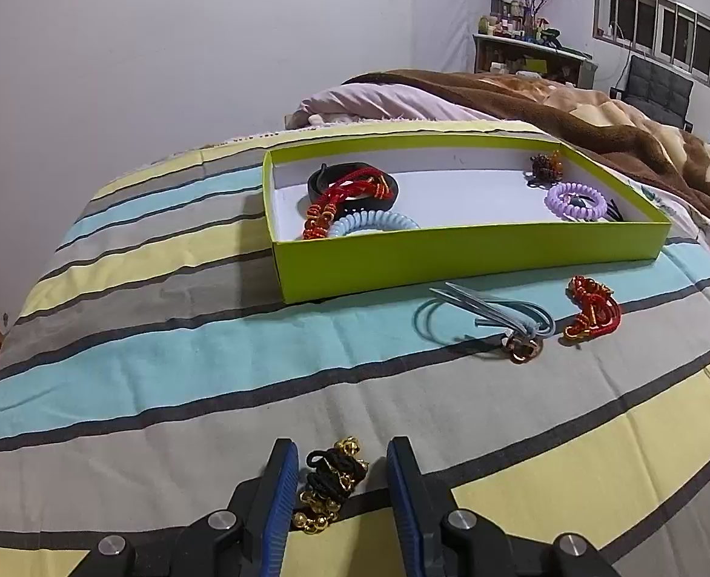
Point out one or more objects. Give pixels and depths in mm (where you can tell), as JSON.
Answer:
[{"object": "blue coil tie", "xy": [374, 223]}, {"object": "purple coil tie", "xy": [574, 200]}, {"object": "brown blanket", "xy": [683, 184]}, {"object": "red knot bracelet", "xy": [595, 311]}, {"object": "light blue cord", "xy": [511, 324]}, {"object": "lime green tray", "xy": [471, 257], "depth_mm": 183}]

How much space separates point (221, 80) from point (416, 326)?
4.218ft

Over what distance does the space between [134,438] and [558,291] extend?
221 millimetres

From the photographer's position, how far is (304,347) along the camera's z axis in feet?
0.520

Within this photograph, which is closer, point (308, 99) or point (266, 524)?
point (266, 524)

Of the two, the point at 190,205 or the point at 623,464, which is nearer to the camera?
the point at 623,464

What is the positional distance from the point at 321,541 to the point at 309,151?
26.3cm

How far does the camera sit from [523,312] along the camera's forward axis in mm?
173

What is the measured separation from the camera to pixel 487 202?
0.858ft

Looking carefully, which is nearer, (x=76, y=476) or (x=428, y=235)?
(x=76, y=476)

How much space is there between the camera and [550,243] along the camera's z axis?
187 millimetres

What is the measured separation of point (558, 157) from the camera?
0.286 meters

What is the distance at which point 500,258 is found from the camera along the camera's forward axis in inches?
7.36

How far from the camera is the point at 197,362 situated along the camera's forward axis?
153mm

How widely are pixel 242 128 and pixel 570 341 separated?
135.1 cm

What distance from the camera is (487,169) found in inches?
12.45

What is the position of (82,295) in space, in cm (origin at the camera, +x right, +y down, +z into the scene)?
(-17.6, -0.3, 19.5)

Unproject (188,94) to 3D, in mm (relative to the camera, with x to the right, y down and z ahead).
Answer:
(-536, -669, 1032)
